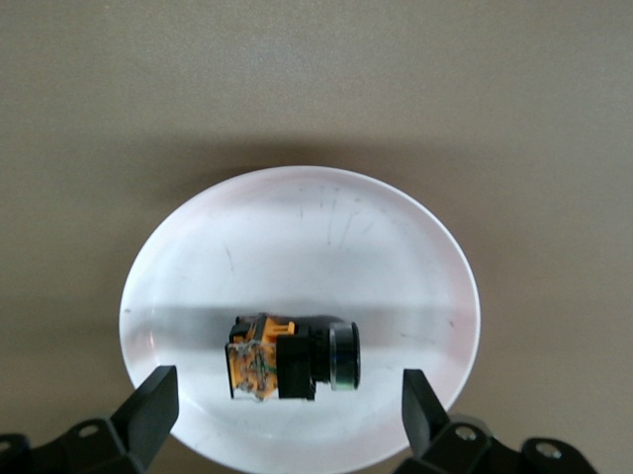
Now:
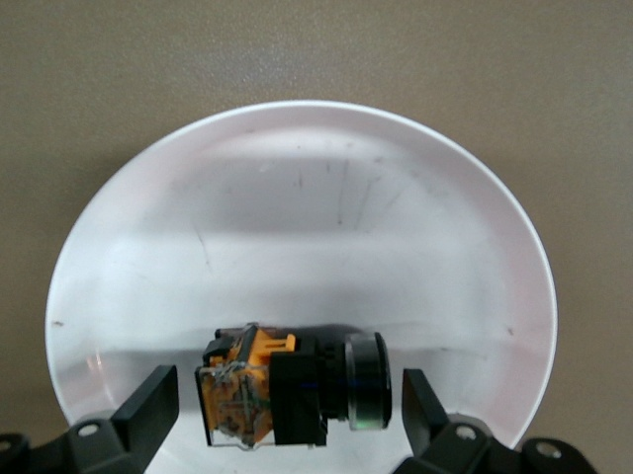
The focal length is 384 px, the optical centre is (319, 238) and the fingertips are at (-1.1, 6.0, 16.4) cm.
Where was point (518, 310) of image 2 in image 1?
[456, 310]
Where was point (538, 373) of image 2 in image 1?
[468, 354]
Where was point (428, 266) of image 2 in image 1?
[392, 274]
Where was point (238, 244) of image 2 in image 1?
[255, 256]
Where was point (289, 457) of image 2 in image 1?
[288, 408]
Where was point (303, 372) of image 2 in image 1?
[300, 349]
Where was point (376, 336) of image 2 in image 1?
[352, 324]
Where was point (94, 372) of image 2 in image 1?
[148, 345]
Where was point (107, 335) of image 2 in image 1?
[158, 318]
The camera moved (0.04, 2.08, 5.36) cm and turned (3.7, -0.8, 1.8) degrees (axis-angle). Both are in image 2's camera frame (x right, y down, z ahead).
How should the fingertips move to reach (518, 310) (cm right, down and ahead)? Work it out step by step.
Match in image 1: (456, 310)
Lens distortion: small
Without the rotation = (456, 310) rotated by (-3.7, 0.8, -1.8) degrees = (467, 332)
Parallax in x = 467 - 518 = -51 px
Pixels from centre = 467 - 319 = 148 px
Depth = (focal length * move right - pixels from centre * move ahead) / parallax = (384 * 0.04 - 148 * 5.36) / (-51) = (15.36 - 793.28) / (-51) = -777.92 / (-51) = 15.3 cm
Right of the camera = (x - centre x) * depth / focal length = (518 - 319) * 15.3 / 384 = 7.9 cm
Down from the camera = (y - centre y) * depth / focal length = (310 - 238) * 15.3 / 384 = 2.9 cm
Offset = (right, down, depth) - fingertips = (7.9, 2.9, 15.3) - (-1.1, 6.0, 16.4) = (9.0, -3.1, -1.1) cm
Would the fingertips close on that exact spot? no
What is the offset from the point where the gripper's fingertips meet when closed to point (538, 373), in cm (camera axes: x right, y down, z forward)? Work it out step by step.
Match in image 1: (468, 354)
Lens distortion: small
Without the rotation = (468, 354) rotated by (-3.7, 0.8, -1.8) degrees = (482, 377)
Parallax in x = 482 - 538 = -56 px
Pixels from centre = 482 - 319 = 163 px
Depth = (focal length * move right - pixels from centre * move ahead) / parallax = (384 * 0.04 - 163 * 5.36) / (-56) = (15.36 - 873.68) / (-56) = -858.32 / (-56) = 15.3 cm
Right of the camera = (x - centre x) * depth / focal length = (538 - 319) * 15.3 / 384 = 8.7 cm
Down from the camera = (y - centre y) * depth / focal length = (373 - 238) * 15.3 / 384 = 5.4 cm
Offset = (right, down, depth) - fingertips = (8.7, 5.4, 15.3) - (-1.1, 6.0, 16.4) = (9.8, -0.6, -1.1) cm
Would the fingertips close on that exact spot? no
